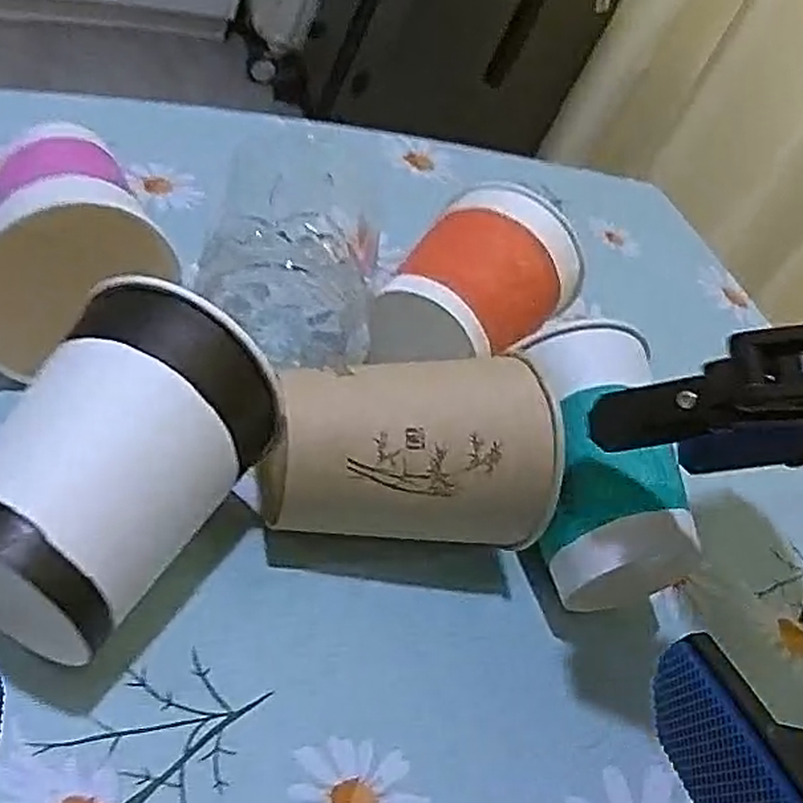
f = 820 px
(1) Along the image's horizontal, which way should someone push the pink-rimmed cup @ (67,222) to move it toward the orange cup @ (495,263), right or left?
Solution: right
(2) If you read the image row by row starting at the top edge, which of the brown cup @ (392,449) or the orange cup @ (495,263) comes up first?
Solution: the orange cup
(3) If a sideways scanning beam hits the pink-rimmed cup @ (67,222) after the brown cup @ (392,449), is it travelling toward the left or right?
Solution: left
